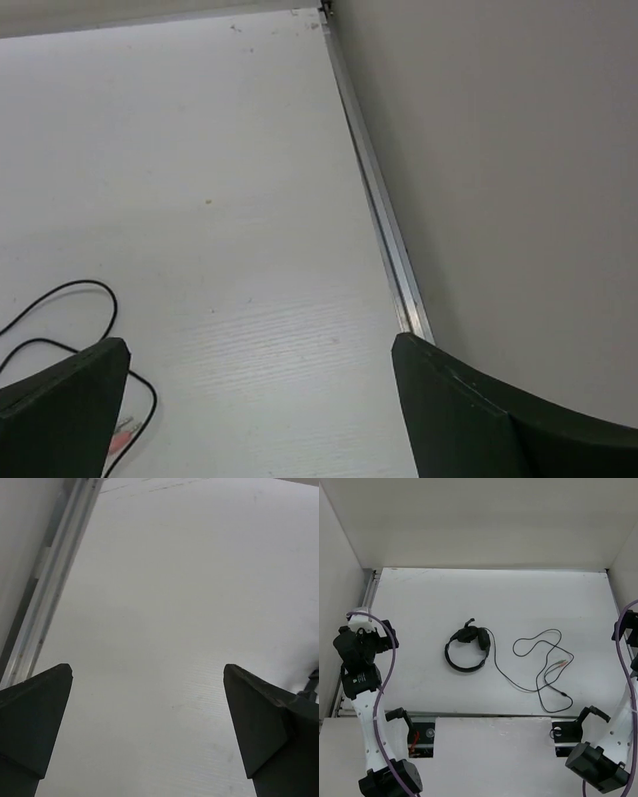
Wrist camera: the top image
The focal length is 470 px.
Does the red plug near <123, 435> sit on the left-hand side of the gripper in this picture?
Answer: Yes.
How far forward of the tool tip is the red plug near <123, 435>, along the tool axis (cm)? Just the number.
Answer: 7.9
